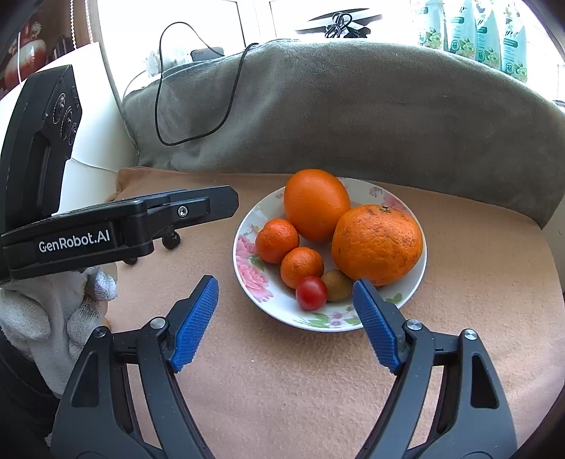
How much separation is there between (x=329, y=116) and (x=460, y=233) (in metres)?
0.199

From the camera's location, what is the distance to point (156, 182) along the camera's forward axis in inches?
15.16

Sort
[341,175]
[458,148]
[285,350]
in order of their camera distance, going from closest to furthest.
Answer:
[285,350] < [458,148] < [341,175]

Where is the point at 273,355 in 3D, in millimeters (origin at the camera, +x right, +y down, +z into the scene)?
(-8, 104, 147)

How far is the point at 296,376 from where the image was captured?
0.132 meters

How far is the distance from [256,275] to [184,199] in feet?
0.335

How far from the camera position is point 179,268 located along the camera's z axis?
0.746ft

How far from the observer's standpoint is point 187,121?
0.930 ft

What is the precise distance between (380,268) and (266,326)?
104 millimetres

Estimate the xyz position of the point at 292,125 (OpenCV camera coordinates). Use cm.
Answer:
(0.9, -11.0, 22.8)

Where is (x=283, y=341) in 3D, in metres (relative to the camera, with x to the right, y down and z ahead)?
(-0.001, 0.094, 0.156)

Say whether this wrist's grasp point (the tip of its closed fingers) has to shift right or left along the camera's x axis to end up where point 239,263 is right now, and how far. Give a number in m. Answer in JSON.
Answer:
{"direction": "left", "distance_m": 0.040}

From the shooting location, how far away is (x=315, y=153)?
253 mm

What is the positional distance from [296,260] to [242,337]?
0.263 feet

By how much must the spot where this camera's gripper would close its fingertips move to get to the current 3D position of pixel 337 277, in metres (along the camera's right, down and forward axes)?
(0.040, 0.005, 0.032)

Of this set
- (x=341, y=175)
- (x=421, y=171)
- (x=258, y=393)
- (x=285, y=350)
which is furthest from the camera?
(x=341, y=175)

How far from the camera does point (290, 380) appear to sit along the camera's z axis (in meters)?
0.130

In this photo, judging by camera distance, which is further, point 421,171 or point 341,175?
point 341,175

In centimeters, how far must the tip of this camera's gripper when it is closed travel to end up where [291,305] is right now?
3.9

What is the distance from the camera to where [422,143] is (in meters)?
0.193

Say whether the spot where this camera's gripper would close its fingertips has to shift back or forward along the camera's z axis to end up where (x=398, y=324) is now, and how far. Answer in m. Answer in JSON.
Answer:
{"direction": "back", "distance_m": 0.060}

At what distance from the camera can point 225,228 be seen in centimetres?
26.2

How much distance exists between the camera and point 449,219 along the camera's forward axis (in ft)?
0.664

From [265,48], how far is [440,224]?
0.935ft

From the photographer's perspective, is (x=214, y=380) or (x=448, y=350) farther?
(x=214, y=380)

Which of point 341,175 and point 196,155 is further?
point 196,155

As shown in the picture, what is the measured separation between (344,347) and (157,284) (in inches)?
8.14
